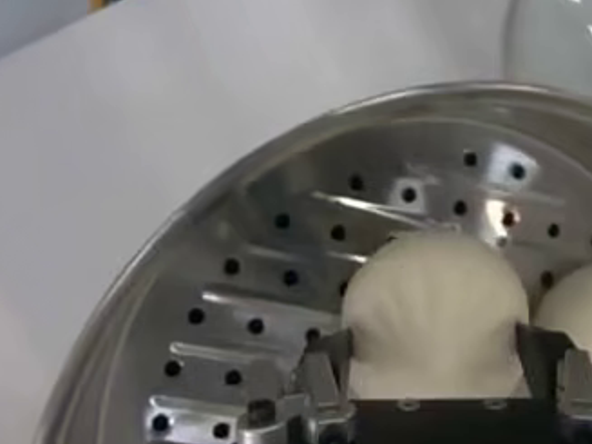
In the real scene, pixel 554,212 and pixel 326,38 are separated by 20.7 cm, point to point.
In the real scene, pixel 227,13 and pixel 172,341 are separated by 22.9 cm, point to point.
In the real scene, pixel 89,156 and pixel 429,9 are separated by 24.2 cm, point to point.
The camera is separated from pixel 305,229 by 25.5 cm.
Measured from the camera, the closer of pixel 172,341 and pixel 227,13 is pixel 172,341.
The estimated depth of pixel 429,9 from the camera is 40.3 cm.
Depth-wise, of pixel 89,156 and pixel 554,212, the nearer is pixel 554,212.
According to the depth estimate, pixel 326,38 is 39.9 cm from the camera.
